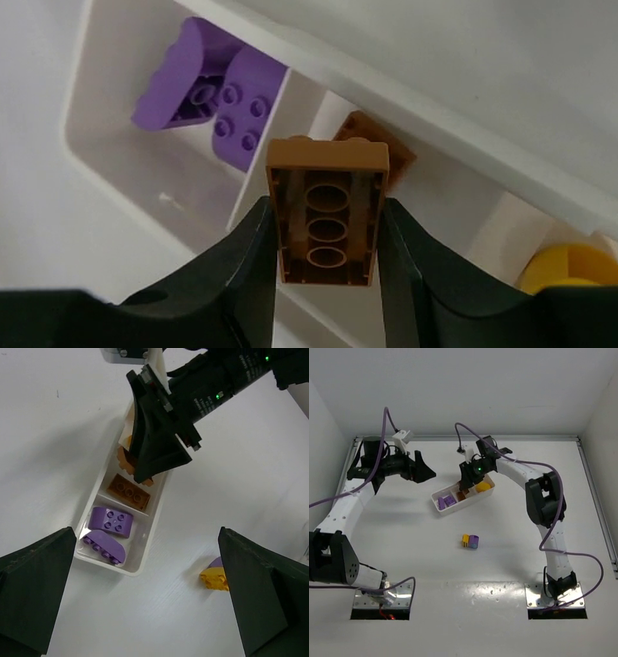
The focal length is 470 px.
Measured at the fingertips, my distance to the orange brick at column 329, row 210 is 1.9 centimetres.
